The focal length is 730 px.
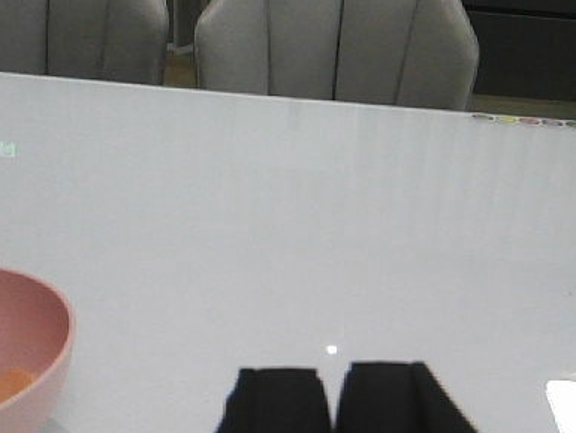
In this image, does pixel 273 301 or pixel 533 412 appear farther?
pixel 273 301

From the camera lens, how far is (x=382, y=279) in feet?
1.709

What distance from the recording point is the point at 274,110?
2.800 ft

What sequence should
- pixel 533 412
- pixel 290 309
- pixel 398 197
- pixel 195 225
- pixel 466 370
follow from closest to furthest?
pixel 533 412
pixel 466 370
pixel 290 309
pixel 195 225
pixel 398 197

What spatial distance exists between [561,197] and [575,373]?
0.276 meters

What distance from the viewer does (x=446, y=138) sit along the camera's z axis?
0.801 meters

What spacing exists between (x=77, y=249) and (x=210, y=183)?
0.503 feet

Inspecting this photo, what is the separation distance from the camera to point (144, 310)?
18.36 inches

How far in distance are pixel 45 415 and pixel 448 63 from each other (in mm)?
988

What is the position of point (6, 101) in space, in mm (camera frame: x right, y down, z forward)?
(-304, -125, 816)

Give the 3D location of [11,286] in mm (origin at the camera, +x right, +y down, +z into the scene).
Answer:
(-142, 36, 387)

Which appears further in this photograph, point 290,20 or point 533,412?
point 290,20

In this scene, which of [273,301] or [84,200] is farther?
[84,200]

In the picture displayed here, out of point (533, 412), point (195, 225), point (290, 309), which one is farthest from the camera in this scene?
point (195, 225)

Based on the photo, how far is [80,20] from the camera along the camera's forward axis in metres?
1.331

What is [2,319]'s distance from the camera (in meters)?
0.391

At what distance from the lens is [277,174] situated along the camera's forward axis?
0.682 m

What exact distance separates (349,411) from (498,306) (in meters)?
0.425

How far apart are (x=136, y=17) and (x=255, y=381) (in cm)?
122.2

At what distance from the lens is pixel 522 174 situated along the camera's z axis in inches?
28.33

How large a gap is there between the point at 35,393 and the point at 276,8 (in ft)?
3.455

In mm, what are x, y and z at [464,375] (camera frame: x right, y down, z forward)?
(103, 93, 428)

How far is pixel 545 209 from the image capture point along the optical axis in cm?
64.9
